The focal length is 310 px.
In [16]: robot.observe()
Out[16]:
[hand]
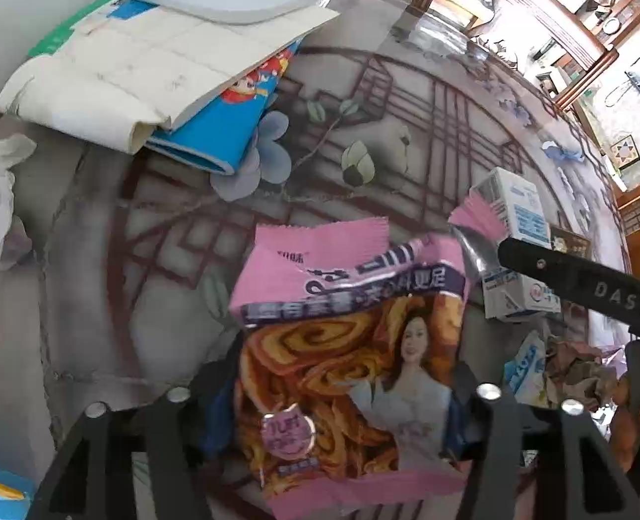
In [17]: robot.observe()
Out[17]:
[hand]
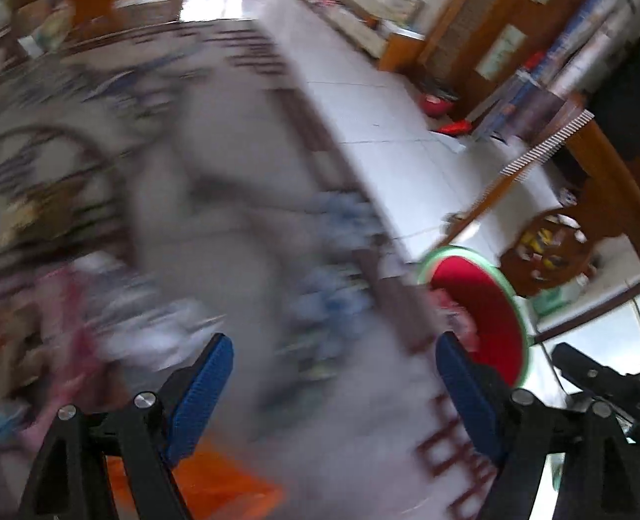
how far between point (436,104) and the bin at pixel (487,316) roughly 74.7 inches
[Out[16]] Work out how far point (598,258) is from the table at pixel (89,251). roughly 20.6 inches
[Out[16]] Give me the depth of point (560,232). roughly 8.7 inches
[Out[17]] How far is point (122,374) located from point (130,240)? roughly 4.2 inches
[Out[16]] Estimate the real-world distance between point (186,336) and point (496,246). roughly 7.3 inches
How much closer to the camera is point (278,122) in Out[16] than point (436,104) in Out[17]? 64.6 inches
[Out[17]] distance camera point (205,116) roughly 11.8 inches
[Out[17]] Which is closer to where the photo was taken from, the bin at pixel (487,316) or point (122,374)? point (122,374)
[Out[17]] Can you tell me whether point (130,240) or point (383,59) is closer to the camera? point (130,240)
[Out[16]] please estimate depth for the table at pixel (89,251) roughly 5.4 inches
